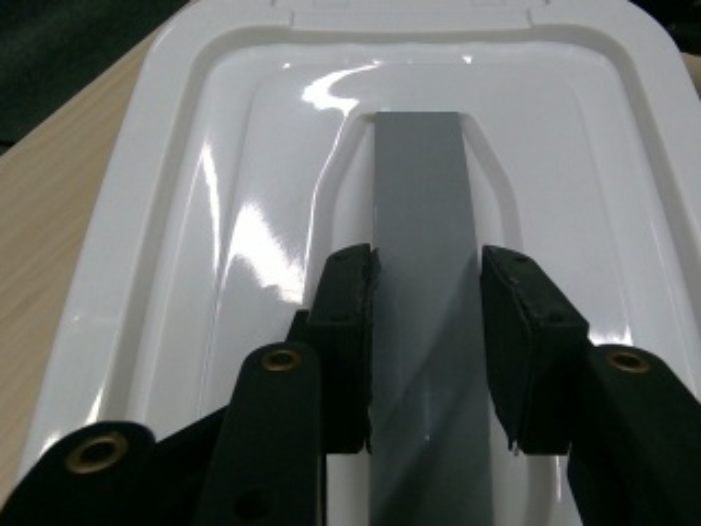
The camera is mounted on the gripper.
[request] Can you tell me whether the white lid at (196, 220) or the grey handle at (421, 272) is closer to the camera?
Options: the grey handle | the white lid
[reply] the grey handle
